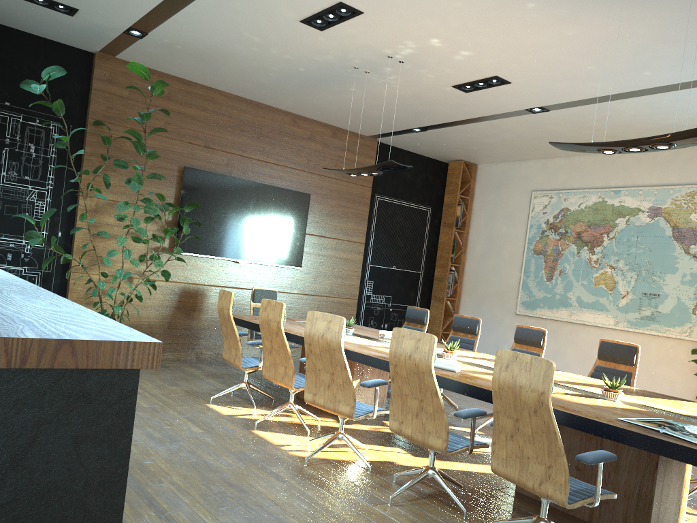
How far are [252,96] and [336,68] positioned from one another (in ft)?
6.46

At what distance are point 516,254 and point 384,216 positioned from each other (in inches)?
91.1

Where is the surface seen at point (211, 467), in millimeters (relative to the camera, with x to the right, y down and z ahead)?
(-937, 1216, 4118)

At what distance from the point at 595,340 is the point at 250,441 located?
6.04 metres

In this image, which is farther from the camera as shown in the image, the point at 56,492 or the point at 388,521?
the point at 388,521

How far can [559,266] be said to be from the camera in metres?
9.46

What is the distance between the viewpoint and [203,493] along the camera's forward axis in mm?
3648

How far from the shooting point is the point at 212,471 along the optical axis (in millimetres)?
4038

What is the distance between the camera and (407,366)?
3853 millimetres

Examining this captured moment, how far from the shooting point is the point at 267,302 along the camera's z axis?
209 inches

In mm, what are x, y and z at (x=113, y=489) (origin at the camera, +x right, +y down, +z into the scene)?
(-477, 405, 1222)

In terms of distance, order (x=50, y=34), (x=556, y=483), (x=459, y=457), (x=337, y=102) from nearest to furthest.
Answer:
(x=556, y=483), (x=459, y=457), (x=50, y=34), (x=337, y=102)

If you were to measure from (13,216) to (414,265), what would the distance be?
256 inches

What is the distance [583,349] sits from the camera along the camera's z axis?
29.6ft

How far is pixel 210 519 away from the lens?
3298mm

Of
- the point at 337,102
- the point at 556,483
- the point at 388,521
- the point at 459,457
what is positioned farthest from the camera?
the point at 337,102

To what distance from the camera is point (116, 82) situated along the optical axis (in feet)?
24.3

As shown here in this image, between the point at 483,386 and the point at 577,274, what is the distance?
5.88m

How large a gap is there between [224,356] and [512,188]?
6.27 m

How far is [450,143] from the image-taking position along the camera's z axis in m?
9.63

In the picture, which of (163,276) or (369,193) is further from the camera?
(369,193)

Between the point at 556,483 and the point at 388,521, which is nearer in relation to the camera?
the point at 556,483

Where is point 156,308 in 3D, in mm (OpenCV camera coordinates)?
(-2546, 248, 7983)
